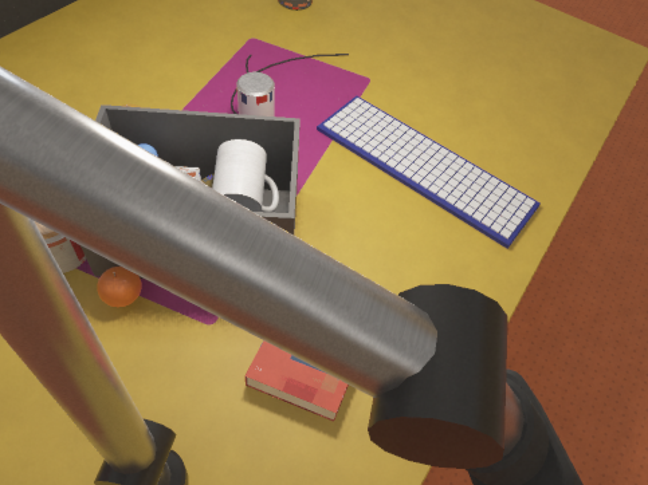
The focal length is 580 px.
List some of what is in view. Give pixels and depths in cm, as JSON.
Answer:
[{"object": "keyboard", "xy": [431, 170], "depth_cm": 107.4}, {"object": "mug", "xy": [243, 174], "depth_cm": 84.6}]

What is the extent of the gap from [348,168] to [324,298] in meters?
0.856

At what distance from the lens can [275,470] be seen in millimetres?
762

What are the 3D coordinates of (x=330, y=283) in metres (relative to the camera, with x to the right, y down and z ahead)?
(0.003, 0.017, 0.248)

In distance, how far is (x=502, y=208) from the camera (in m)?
1.027

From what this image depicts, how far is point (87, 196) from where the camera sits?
22.4 centimetres

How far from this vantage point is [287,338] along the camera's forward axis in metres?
0.248

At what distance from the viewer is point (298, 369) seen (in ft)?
2.650

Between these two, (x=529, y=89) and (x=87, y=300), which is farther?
(x=529, y=89)

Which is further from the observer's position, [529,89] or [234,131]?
[529,89]

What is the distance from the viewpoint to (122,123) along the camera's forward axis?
913 mm

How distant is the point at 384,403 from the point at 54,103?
0.603 ft

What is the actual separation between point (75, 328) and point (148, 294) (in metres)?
0.520

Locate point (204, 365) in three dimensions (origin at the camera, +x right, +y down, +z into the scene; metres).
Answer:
(-0.168, 0.174, 0.840)

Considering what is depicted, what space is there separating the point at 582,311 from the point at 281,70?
115.3 centimetres

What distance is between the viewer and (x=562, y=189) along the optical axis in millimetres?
1088

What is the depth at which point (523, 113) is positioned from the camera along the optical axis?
47.79 inches
